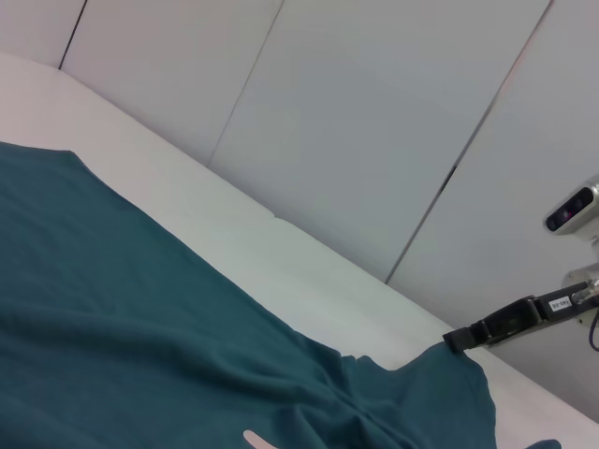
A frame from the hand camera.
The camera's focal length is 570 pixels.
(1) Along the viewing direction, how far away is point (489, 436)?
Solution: 506 millimetres.
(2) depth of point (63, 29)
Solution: 1107 millimetres.
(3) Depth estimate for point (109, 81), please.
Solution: 1106 millimetres.
